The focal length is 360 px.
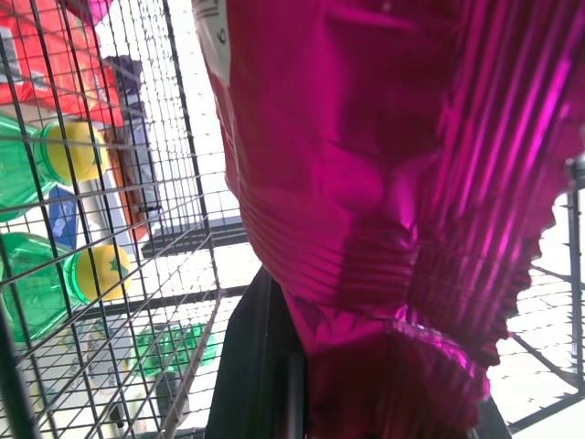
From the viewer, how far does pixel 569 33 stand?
0.046m

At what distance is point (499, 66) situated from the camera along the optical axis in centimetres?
4.7

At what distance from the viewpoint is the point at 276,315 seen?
7.0 cm

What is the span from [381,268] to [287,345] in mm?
23

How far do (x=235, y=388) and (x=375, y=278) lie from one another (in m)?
0.031

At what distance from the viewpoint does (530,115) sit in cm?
4.8

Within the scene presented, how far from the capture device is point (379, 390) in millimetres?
64

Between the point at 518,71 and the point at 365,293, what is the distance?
0.039 m

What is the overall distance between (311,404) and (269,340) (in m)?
0.014

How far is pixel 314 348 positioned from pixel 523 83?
0.172 ft

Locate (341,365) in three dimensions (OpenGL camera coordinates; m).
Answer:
(0.009, -0.026, -0.064)

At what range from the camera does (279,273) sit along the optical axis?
2.51 inches

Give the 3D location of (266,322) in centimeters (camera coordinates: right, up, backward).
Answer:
(-0.5, -2.0, -6.9)

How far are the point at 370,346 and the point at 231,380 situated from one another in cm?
2.5

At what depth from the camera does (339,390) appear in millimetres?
65

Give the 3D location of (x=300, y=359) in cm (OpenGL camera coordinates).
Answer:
(0.2, -2.6, -6.7)

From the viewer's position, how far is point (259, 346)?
0.067m

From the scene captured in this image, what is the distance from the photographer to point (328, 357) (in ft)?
0.212
